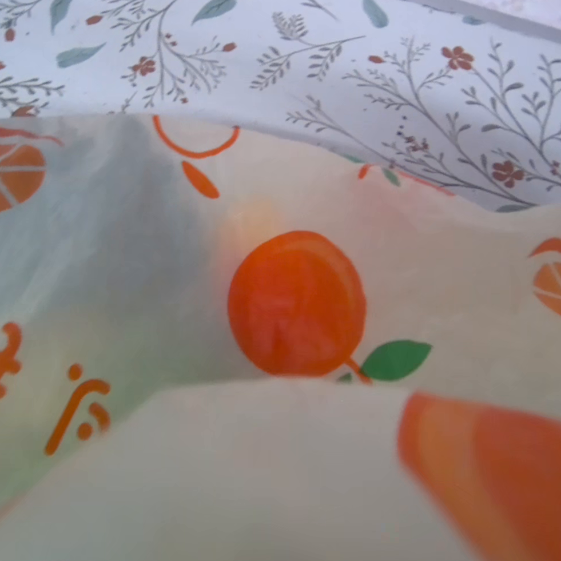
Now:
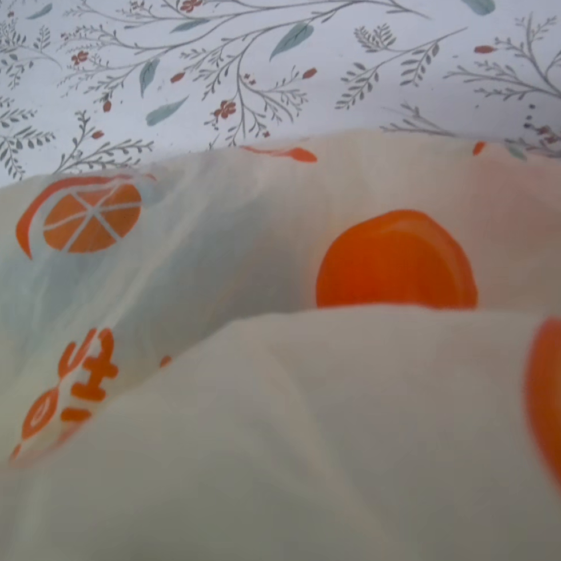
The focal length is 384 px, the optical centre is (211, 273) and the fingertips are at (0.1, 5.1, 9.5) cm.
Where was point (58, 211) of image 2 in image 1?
out of view
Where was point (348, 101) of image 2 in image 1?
[262, 83]
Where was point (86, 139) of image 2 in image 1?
out of view
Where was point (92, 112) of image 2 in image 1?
out of view
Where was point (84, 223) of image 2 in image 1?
out of view
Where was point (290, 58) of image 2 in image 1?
[212, 27]
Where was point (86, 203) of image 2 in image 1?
out of view
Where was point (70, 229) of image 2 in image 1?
out of view
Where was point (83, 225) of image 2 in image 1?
out of view
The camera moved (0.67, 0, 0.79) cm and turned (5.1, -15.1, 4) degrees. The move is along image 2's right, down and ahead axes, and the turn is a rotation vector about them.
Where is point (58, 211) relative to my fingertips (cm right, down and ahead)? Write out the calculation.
In image 1: out of view, so can't triangulate
Estimated depth ≈ 14.7 cm
Right of the camera ≈ -5.8 cm
Down from the camera ≈ -2.2 cm
Offset = (right, down, depth) − fingertips = (-5.8, -2.2, 14.7) − (0.1, 5.1, 9.5) = (-5.9, -7.3, 5.2) cm
Would the fingertips close on that exact spot? no
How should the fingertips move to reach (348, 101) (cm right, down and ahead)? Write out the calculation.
In image 1: (262, 83)
Lens distortion: small
With the camera's turn undone = (262, 83) rotated by (-5.1, 15.1, -4) degrees = (354, 106)
Disparity in x = 354 − 348 = 6 px, too small to triangulate
Estimated depth ≈ 21.0 cm
Right of the camera ≈ 7.5 cm
Down from the camera ≈ -8.8 cm
Offset = (right, down, depth) − fingertips = (7.5, -8.8, 21.0) − (0.1, 5.1, 9.5) = (7.4, -13.9, 11.5) cm
Would the fingertips close on that exact spot? no
